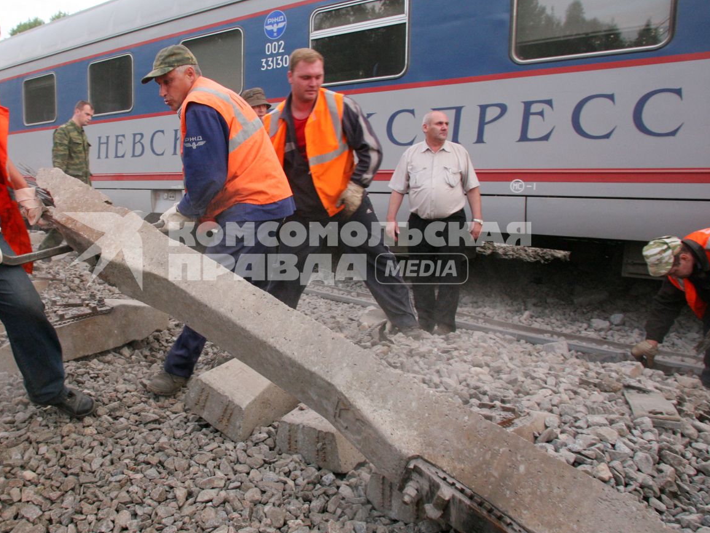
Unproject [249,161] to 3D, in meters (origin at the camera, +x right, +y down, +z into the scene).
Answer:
(-0.61, -0.60, 3.06)

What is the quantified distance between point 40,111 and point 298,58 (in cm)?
713

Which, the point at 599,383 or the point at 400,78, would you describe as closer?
the point at 599,383

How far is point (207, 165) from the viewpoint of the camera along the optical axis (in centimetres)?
286

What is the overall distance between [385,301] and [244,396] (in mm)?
1768

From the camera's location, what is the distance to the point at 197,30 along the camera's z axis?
633cm

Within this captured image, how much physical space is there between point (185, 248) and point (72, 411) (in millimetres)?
1136

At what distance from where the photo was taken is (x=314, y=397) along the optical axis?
201cm

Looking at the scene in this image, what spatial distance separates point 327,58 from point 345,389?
442 cm

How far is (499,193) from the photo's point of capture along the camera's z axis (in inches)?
192

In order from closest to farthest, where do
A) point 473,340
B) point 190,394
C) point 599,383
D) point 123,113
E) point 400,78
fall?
point 190,394
point 599,383
point 473,340
point 400,78
point 123,113

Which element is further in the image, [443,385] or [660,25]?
[660,25]

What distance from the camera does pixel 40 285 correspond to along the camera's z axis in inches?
185

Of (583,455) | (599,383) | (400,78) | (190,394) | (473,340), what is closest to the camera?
(583,455)

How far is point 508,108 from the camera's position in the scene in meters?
4.74

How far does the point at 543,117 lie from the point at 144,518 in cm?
410

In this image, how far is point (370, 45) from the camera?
5.30 metres

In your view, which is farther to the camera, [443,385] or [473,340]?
[473,340]

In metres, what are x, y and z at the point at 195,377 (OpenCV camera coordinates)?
(-0.84, 0.58, 2.80)

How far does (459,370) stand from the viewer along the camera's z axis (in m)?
3.40

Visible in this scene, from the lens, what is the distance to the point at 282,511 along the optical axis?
85.0 inches

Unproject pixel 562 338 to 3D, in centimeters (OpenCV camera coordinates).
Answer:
(165, 57, 465)

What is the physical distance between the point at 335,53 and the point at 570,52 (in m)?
2.17
